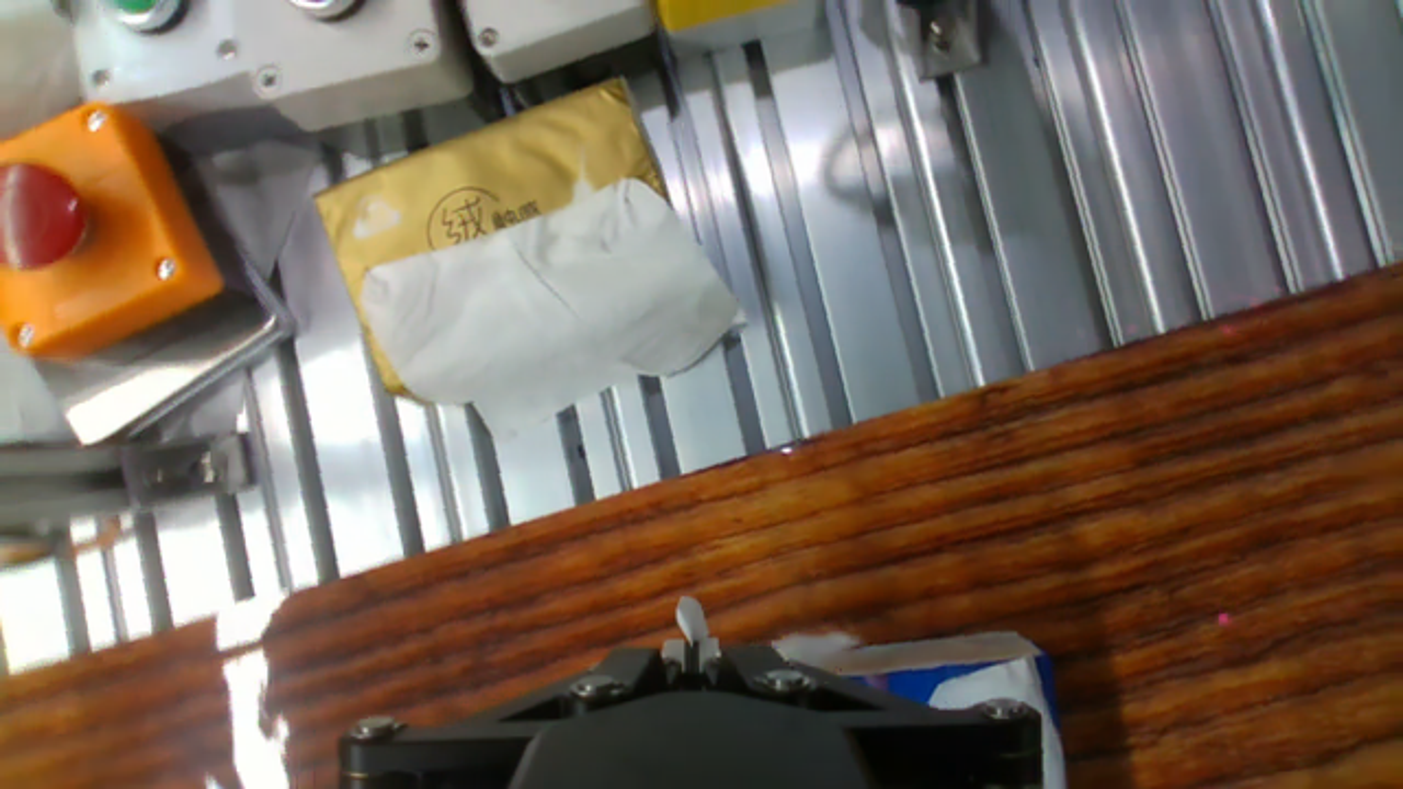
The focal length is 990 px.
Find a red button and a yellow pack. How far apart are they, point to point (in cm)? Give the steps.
Red button: at (38, 218), depth ≈ 35.2 cm
Yellow pack: at (474, 187), depth ≈ 39.0 cm
Gap across the image ≈ 14.7 cm
Depth gap = 39.0 − 35.2 = 3.8 cm
Distance = √(gap across the image² + depth gap²) = √(14.7² + 3.8²) = 15.2 cm
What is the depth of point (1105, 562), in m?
0.424
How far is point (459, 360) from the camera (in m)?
0.392
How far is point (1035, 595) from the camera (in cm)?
42.5
